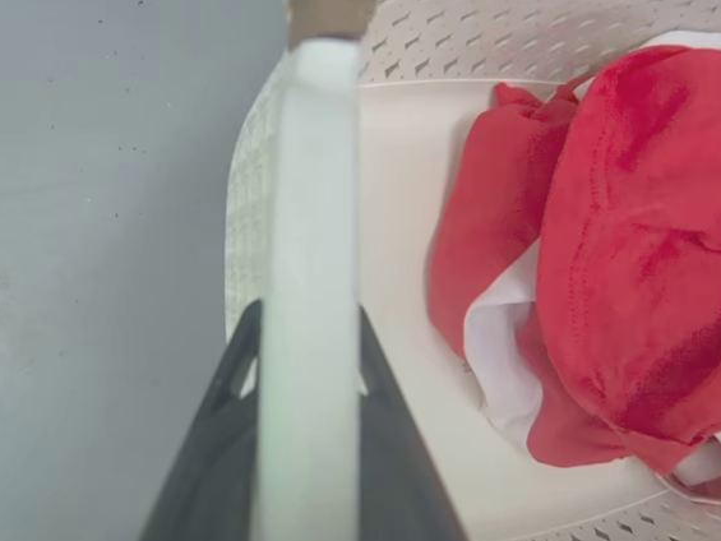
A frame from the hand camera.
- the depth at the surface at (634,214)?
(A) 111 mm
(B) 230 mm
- (B) 230 mm
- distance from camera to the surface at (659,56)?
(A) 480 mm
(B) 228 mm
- (B) 228 mm
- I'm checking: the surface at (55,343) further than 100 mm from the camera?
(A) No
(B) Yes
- (B) Yes
